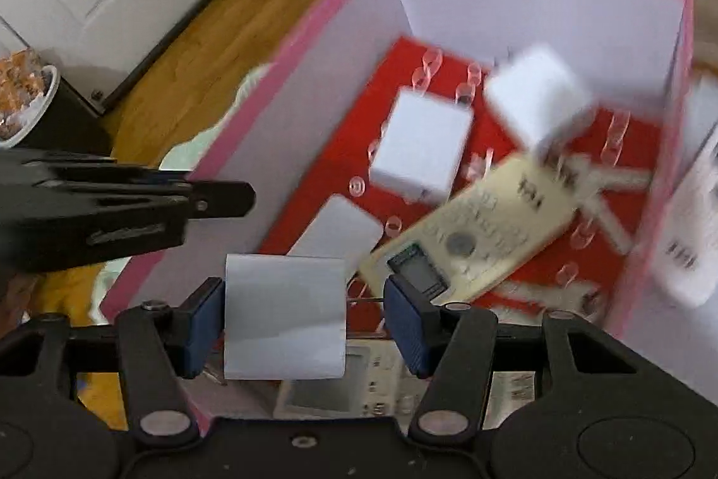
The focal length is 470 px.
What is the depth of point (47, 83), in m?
0.959
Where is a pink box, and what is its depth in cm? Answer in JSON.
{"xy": [616, 18], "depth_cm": 20.7}
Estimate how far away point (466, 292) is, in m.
0.228
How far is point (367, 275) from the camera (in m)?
0.254
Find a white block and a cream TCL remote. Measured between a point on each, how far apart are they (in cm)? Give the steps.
White block: at (416, 163), depth ≈ 25.8 cm
Cream TCL remote: at (500, 220), depth ≈ 23.8 cm
Offset across the image ≈ 5.3 cm
Depth offset = 25.8 − 23.8 = 2.0 cm
Straight-line distance = √(offset across the image² + depth offset²) = √(5.3² + 2.0²) = 5.7 cm
